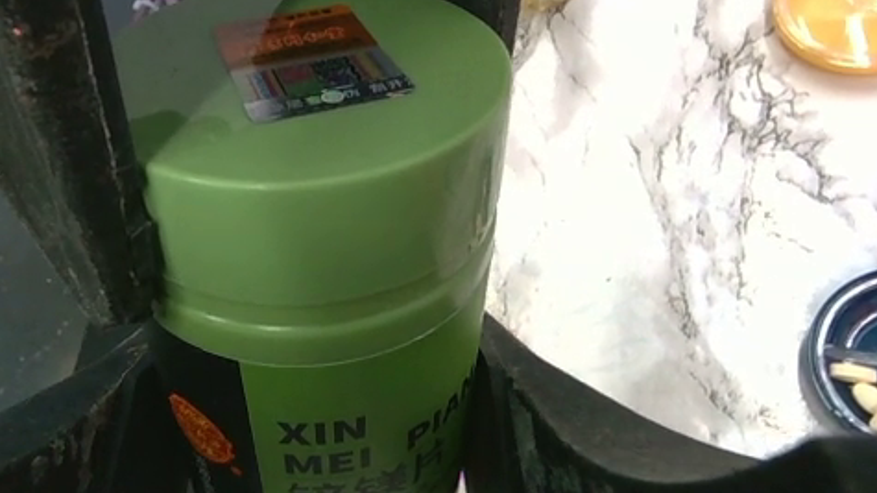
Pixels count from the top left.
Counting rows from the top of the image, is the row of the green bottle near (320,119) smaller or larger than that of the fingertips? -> smaller
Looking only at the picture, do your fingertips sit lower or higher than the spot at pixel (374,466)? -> higher
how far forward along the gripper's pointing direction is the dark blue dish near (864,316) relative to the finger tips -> 6.9 centimeters
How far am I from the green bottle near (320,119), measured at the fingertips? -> 8.2 centimeters
